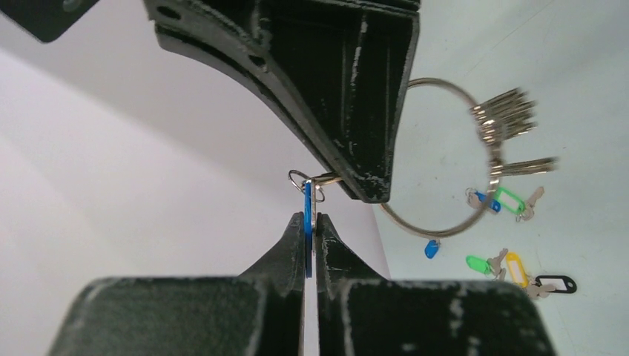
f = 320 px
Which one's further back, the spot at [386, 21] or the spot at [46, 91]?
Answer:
That would be the spot at [46, 91].
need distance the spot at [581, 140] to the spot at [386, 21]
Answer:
Around 34.5 cm.
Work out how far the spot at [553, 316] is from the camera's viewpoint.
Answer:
That's 41.1 cm.
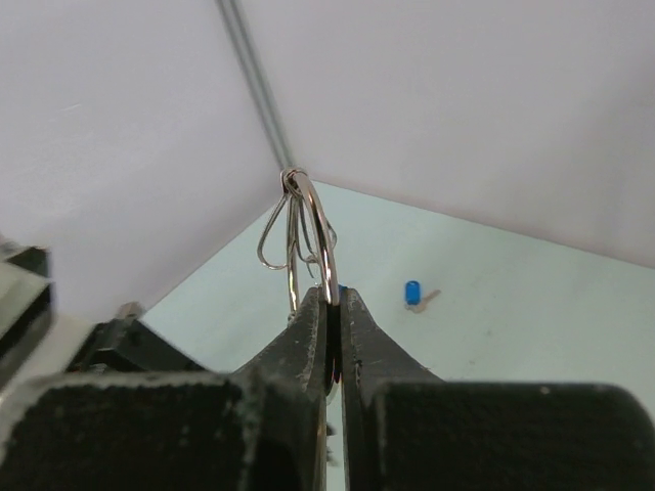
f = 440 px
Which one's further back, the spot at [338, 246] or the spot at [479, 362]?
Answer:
That would be the spot at [338, 246].
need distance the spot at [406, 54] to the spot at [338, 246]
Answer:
Around 32.8 cm.
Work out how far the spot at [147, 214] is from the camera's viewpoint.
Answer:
That's 80.6 cm.
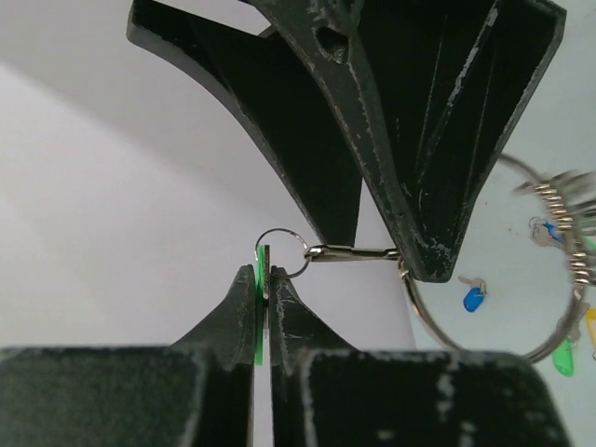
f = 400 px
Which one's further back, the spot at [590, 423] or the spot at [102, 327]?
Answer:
That would be the spot at [102, 327].
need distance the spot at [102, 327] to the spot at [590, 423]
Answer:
Around 64.8 cm.
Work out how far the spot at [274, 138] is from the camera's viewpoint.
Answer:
That's 15.3 cm.
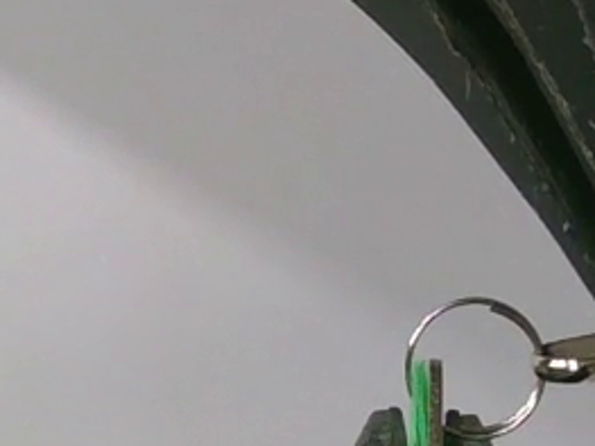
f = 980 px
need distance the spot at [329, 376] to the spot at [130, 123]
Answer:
Around 23.2 cm.
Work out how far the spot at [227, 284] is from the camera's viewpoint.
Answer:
That's 71.0 cm.
